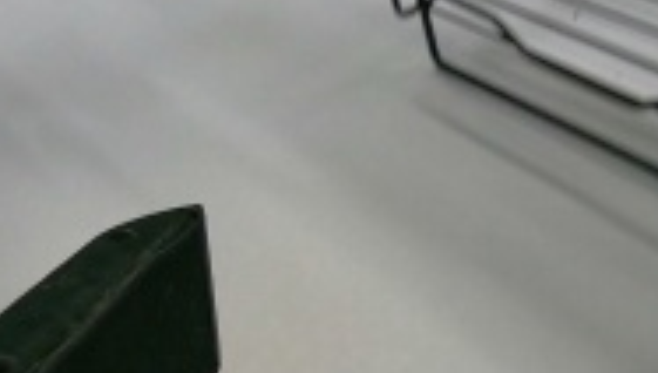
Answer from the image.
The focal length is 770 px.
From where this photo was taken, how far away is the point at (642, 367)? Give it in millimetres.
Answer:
Looking through the camera, the point at (642, 367) is about 214 millimetres away.
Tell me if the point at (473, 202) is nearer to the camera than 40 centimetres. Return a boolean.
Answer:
true
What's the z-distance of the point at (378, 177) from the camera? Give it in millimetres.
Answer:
The point at (378, 177) sits 302 millimetres from the camera.
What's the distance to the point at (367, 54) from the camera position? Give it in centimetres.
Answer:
The point at (367, 54) is at a depth of 36.3 centimetres.
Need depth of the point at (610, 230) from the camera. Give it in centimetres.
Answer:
From the lens, the point at (610, 230) is about 25.2 centimetres away.
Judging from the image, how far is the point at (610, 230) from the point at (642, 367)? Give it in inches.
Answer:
The estimated distance from the point at (642, 367) to the point at (610, 230) is 2.2 inches.
